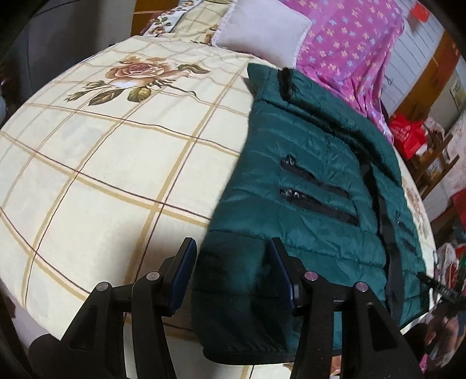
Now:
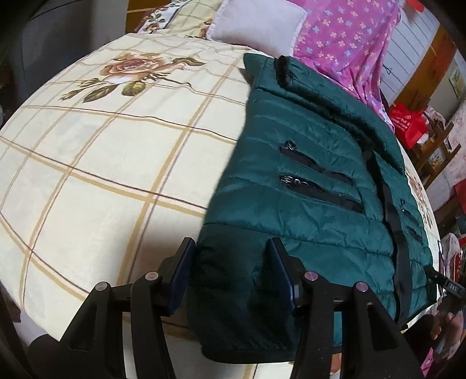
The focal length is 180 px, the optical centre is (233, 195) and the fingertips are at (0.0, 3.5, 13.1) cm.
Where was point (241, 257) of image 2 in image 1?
[243, 263]
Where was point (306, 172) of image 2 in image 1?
[305, 185]
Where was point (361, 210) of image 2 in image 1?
[356, 223]
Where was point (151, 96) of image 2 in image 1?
[157, 103]
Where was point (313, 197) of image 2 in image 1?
[311, 210]
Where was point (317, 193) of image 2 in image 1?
[315, 206]
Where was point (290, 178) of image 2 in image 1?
[290, 191]
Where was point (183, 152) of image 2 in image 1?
[188, 162]
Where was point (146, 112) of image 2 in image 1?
[152, 120]
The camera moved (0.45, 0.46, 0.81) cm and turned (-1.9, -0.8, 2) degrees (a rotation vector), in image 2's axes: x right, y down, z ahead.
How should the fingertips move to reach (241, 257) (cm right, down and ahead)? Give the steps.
In image 1: (243, 263)
Lens distortion: small
Corrected for the turn = (243, 263) rotated by (1.9, 0.8, -2) degrees = (248, 256)
Parallax in x = 248 − 241 = 7 px, too small to triangulate
Depth ≈ 10.8 cm
Right of the camera ≈ 0.5 cm
Down from the camera ≈ 3.9 cm
Offset = (right, down, depth) − fingertips = (0.5, 3.9, 10.8) − (0.0, 3.5, 13.1) = (0.5, 0.4, -2.3) cm
Would closing now pinch that exact spot? yes
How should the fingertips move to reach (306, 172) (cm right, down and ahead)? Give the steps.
In image 1: (305, 185)
Lens distortion: small
Corrected for the turn = (305, 185) rotated by (1.9, 0.8, -2) degrees = (308, 176)
Parallax in y = 176 − 172 = 4 px, too small to triangulate
Depth ≈ 17.1 cm
Right of the camera ≈ 7.4 cm
Down from the camera ≈ -2.4 cm
Offset = (right, down, depth) − fingertips = (7.4, -2.4, 17.1) − (0.0, 3.5, 13.1) = (7.4, -5.9, 4.0) cm
Would closing now pinch that exact spot? no
